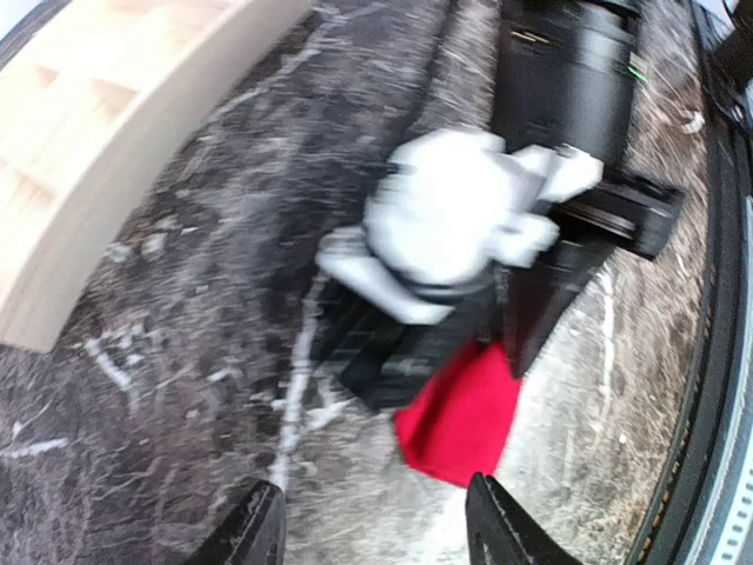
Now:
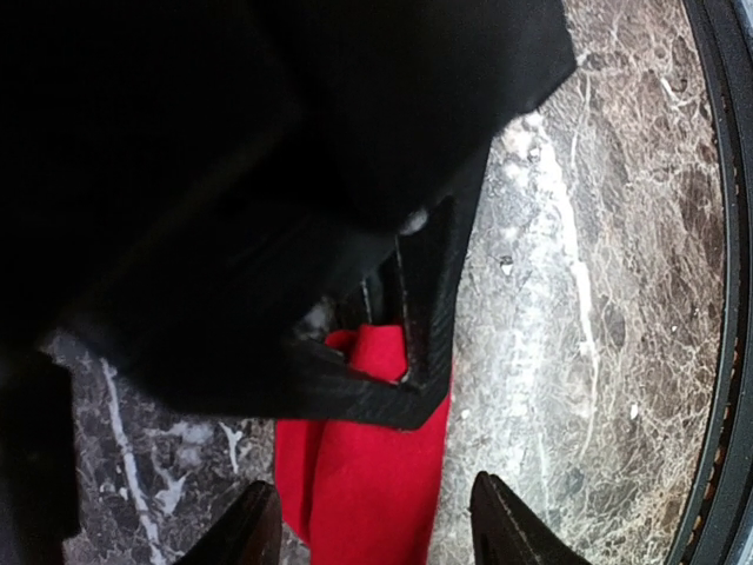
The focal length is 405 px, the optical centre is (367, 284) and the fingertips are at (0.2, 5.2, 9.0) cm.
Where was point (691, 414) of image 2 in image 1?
[654, 455]
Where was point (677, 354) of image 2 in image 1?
[651, 413]
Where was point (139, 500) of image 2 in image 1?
[289, 412]
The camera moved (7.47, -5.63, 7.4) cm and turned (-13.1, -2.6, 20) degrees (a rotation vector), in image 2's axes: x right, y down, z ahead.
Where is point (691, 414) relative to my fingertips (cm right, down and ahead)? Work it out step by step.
Match in image 1: (654, 455)
Lens distortion: too large to triangulate
Depth ≈ 11.5 cm
Right of the camera ≈ 12.4 cm
Down from the camera ≈ 5.0 cm
Offset = (right, down, depth) − fingertips = (12.4, 5.0, 11.5) − (0.2, 5.2, 9.0) = (12.2, -0.2, 2.5) cm
Between the fingers? no
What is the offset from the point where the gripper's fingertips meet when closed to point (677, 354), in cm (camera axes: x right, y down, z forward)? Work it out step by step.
Match in image 1: (651, 413)
Lens distortion: large, but it mostly cancels out here
With the camera's turn undone = (651, 413) rotated by (13.1, 2.6, -20) degrees = (685, 213)
Parallax in y = 213 − 354 = -141 px
Pixels from centre = 213 − 284 = -71 px
Depth = (focal length × move down − pixels from centre × move ahead) ÷ parallax = (405 × (-5.63) − (-71) × 7.4) ÷ (-141) = (-2280.15 − (-525.4)) ÷ (-141) = -1754.75 ÷ (-141) = 12.4 cm
Right of the camera ≈ 12.1 cm
Down from the camera ≈ 2.8 cm
Offset = (right, down, depth) − fingertips = (12.1, 2.8, 12.4) − (0.2, 5.2, 9.0) = (11.9, -2.4, 3.4) cm
Between the fingers? no
